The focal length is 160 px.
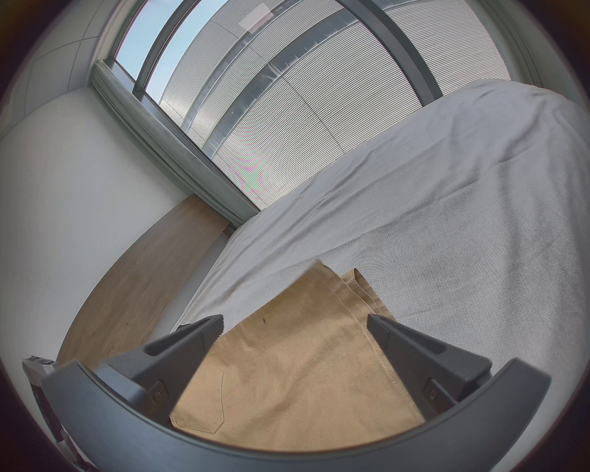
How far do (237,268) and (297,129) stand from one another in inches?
32.78

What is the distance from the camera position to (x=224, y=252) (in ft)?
3.258

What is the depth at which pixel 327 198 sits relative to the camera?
1.579 ft

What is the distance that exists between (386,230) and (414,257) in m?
0.072

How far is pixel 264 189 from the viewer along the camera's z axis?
3.664 ft

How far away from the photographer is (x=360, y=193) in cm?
36.7

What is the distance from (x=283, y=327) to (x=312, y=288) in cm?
7.4

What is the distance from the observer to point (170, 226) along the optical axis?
2.957 ft

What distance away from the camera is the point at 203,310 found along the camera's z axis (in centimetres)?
53.0

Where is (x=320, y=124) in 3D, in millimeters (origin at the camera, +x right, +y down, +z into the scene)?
(153, -643, 800)

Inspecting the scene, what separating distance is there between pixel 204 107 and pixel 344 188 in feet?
3.713

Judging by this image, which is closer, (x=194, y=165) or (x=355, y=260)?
(x=355, y=260)

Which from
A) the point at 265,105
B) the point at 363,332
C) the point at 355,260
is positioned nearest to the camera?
the point at 363,332

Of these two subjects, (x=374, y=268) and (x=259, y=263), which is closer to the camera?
(x=374, y=268)

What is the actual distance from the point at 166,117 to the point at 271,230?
53.15 inches

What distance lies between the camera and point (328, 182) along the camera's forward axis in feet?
1.911

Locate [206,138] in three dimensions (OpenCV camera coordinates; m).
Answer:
(-0.644, -0.712, 0.963)

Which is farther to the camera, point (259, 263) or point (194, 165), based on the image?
point (194, 165)

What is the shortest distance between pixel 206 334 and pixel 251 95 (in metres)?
1.158

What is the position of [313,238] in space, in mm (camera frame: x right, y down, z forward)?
(44, 7, 367)

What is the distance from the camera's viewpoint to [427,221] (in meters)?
0.184

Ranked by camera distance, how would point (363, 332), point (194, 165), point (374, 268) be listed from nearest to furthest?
point (363, 332) < point (374, 268) < point (194, 165)

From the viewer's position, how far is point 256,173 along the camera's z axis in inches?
41.57
